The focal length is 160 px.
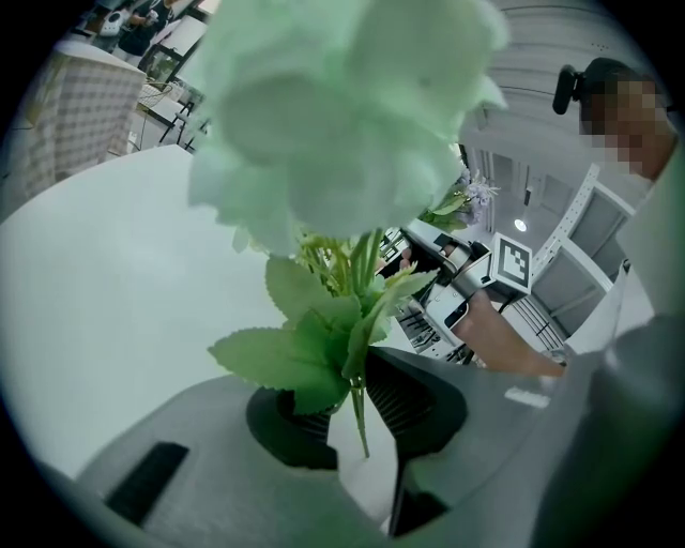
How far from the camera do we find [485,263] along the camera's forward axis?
15.4cm

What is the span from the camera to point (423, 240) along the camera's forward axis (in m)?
0.198

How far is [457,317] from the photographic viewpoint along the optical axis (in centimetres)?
17.0

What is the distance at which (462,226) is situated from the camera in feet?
0.756

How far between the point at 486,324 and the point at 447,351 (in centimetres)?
37.5

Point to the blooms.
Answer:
(332, 117)

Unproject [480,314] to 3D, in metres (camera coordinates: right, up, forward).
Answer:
(0.171, -0.054, 0.168)

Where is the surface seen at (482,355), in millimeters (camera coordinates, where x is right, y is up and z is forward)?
(193, -120, 174)

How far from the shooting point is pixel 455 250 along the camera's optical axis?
182 mm

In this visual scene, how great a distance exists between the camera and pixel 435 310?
0.177 metres

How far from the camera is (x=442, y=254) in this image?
187 mm

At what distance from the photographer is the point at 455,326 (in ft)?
0.557
